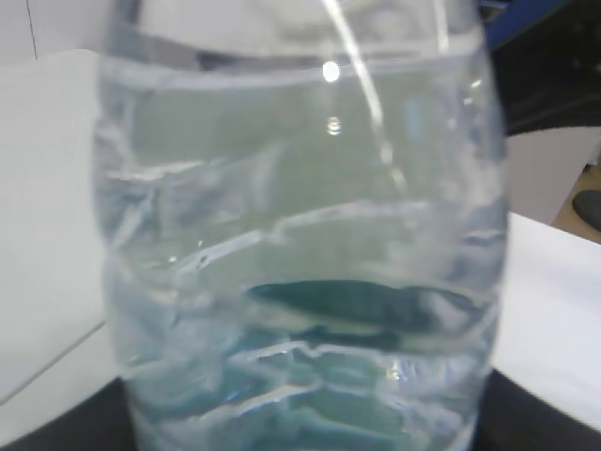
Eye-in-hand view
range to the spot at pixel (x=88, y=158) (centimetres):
65
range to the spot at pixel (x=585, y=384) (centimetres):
44
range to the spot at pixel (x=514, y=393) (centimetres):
8
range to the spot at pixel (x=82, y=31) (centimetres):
96
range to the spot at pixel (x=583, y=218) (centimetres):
207
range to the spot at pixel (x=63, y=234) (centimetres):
51
